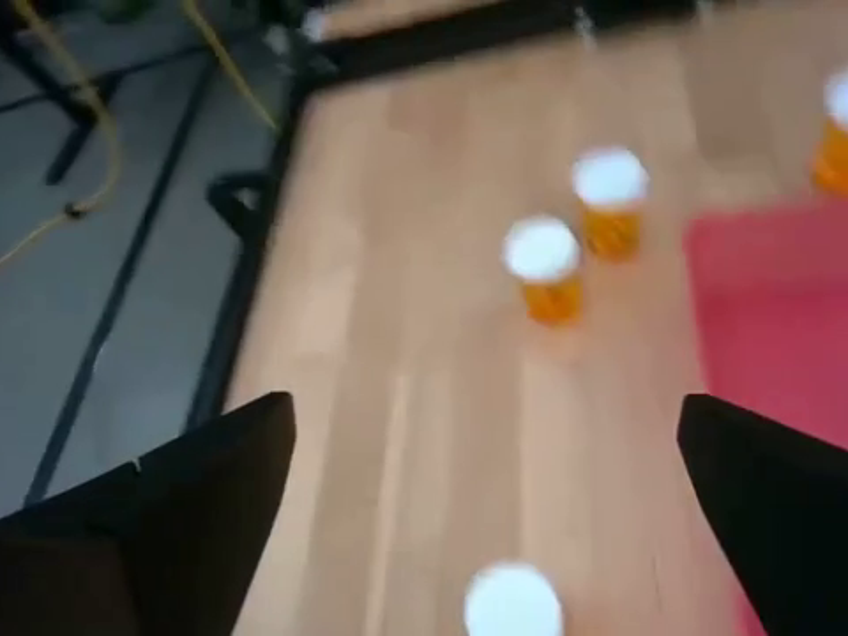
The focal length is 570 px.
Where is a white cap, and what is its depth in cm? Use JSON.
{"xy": [513, 608], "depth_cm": 26.5}
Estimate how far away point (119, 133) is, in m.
2.617
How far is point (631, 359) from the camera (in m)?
0.379
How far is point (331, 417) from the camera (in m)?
0.430
